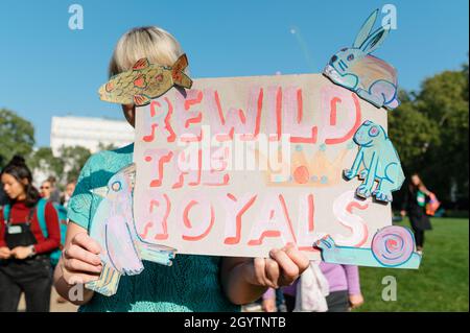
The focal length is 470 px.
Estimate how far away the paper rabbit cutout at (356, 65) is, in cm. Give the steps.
Edge pixels: (377, 9), (377, 107)
True size ≈ 31.9 cm
Size in pixels = 107 - 9 = 98 px
Depth = focal length * true size / size in pixels = 470 * 31.9 / 98 = 153.0 cm
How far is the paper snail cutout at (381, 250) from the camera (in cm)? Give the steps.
Edge pixels: (314, 246), (417, 251)
True size ≈ 32.4 cm
Size in pixels = sqrt((417 - 314)^2 + (251 - 246)^2) = 103 px
Depth = focal length * true size / size in pixels = 470 * 32.4 / 103 = 147.8 cm
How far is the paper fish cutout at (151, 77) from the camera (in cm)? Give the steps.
Edge pixels: (99, 96), (188, 62)
True size ≈ 33.3 cm
Size in pixels = sqrt((188 - 99)^2 + (96 - 62)^2) = 95 px
Depth = focal length * true size / size in pixels = 470 * 33.3 / 95 = 164.7 cm
